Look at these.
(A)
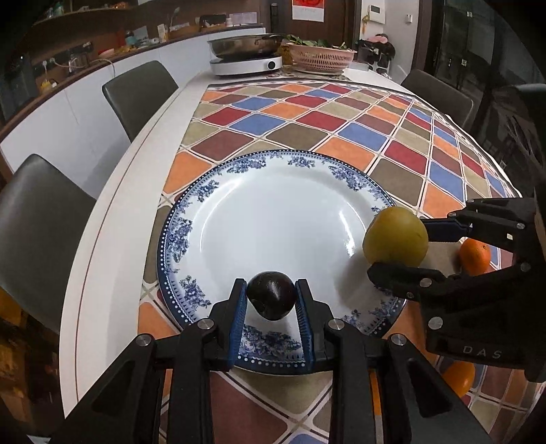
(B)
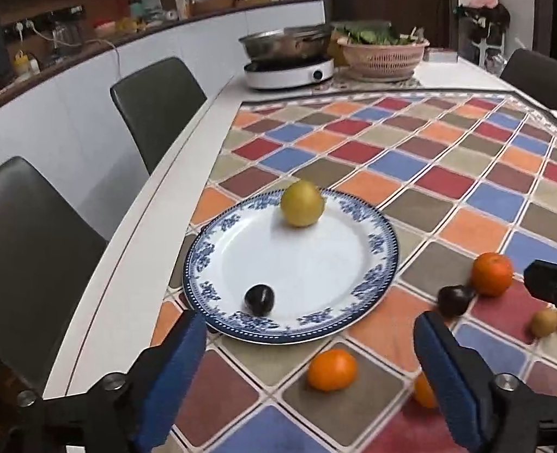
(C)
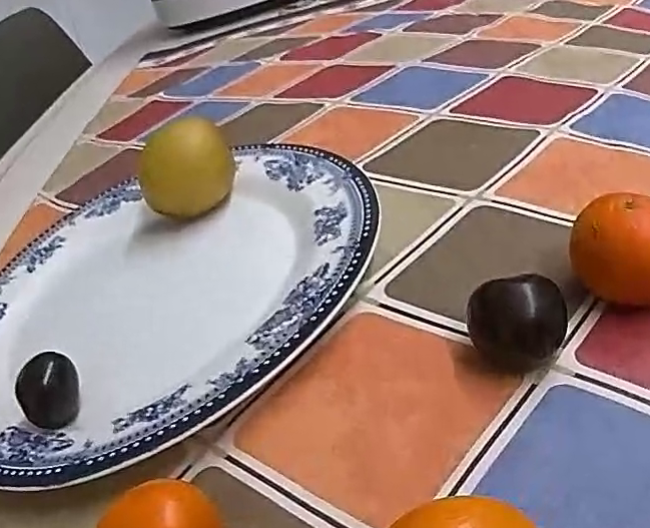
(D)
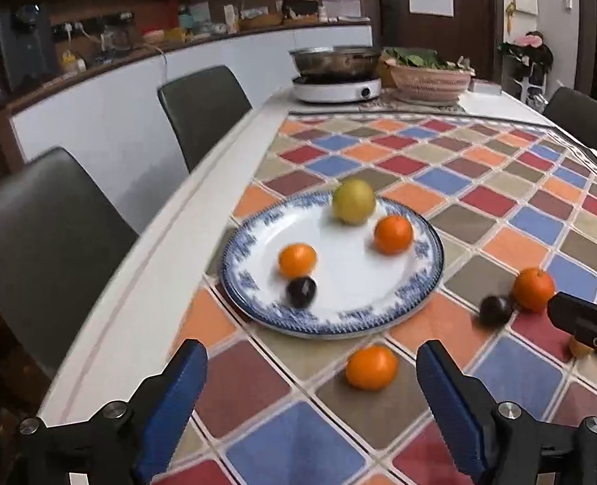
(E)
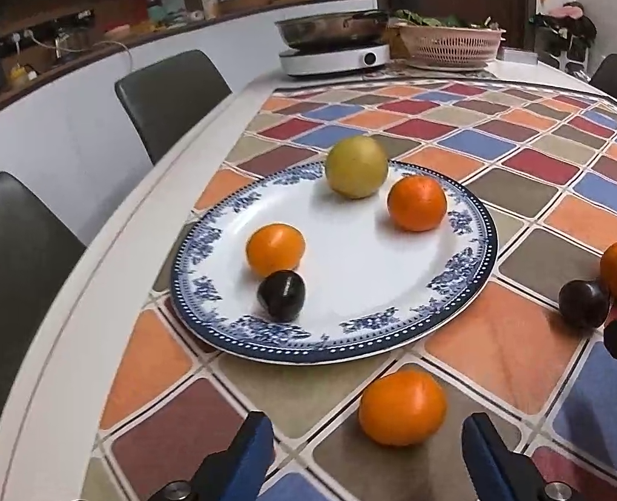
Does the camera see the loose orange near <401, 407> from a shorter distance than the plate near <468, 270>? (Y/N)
Y
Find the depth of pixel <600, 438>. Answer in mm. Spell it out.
one hundred ten millimetres
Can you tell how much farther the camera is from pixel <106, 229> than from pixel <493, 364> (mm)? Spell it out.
two hundred three millimetres
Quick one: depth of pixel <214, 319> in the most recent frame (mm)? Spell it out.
two hundred millimetres
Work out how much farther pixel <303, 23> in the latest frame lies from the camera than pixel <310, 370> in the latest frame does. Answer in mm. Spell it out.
five hundred twenty-two millimetres
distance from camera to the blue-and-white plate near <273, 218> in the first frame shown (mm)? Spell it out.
one hundred eighty-five millimetres
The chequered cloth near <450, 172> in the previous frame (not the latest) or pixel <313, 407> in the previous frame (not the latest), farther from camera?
the chequered cloth near <450, 172> in the previous frame (not the latest)
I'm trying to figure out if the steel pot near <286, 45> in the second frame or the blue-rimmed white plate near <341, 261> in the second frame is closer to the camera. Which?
the blue-rimmed white plate
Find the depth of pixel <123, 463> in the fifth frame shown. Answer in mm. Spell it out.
one hundred forty-nine millimetres
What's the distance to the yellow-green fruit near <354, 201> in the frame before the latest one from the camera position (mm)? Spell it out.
three hundred forty millimetres
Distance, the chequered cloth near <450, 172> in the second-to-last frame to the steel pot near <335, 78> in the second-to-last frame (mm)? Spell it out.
four hundred eighty millimetres
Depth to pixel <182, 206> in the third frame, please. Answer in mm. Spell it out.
two hundred ninety-one millimetres
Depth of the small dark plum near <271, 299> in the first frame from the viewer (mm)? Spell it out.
one hundred five millimetres
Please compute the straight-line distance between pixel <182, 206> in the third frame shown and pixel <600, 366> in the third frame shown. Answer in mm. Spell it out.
two hundred two millimetres
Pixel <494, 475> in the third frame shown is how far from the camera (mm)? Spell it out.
one hundred forty-nine millimetres
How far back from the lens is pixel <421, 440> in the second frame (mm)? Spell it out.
one hundred seventy-nine millimetres
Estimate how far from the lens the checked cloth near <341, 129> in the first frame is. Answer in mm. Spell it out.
two hundred eighty-eight millimetres
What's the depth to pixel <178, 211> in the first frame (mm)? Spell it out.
one hundred eighty-three millimetres
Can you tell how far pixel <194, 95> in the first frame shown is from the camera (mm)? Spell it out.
four hundred forty-one millimetres
